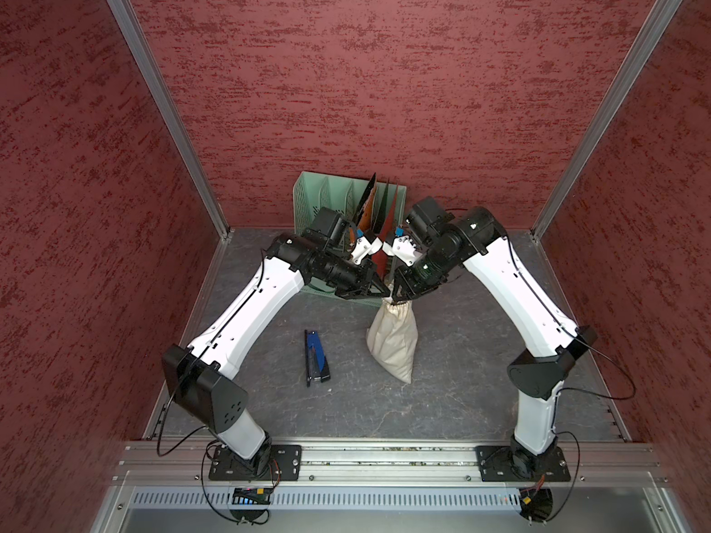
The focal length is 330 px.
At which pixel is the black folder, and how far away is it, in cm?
(356, 214), 84.2 cm
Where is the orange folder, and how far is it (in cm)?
(368, 208), 86.8 cm
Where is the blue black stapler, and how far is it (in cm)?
(317, 368), 87.2 cm
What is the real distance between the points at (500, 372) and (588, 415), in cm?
22.1
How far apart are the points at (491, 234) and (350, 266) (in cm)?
26.7
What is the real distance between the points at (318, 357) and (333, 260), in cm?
38.5
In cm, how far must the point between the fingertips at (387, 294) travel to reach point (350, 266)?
12.1
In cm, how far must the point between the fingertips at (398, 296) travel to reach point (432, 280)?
12.2
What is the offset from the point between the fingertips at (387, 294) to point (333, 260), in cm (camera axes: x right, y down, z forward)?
-10.7, -7.3, -9.0
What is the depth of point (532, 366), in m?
0.492
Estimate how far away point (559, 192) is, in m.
1.108
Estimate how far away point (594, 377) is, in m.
0.931
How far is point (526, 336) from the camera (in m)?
0.494
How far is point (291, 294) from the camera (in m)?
0.525
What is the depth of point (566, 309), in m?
1.086
